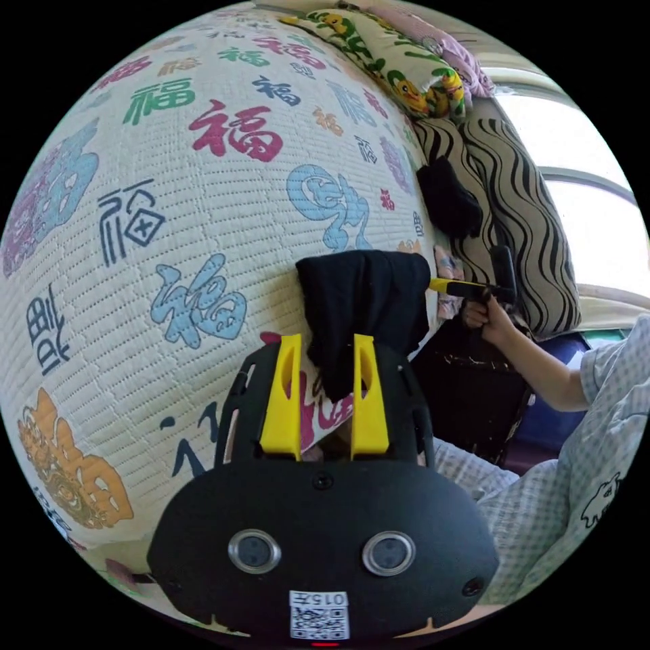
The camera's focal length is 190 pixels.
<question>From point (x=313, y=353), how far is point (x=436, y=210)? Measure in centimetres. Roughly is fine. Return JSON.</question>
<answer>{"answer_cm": 65}</answer>
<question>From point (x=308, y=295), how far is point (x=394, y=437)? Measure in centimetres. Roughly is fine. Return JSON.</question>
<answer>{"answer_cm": 17}</answer>
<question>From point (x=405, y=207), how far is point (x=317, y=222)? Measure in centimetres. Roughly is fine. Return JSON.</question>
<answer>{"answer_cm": 32}</answer>
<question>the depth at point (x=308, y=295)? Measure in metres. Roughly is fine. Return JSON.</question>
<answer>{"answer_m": 0.21}</answer>
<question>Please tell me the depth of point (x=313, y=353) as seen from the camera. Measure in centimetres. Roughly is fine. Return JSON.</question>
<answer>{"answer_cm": 23}</answer>
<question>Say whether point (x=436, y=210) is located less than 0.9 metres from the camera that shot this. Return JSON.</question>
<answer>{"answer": true}</answer>
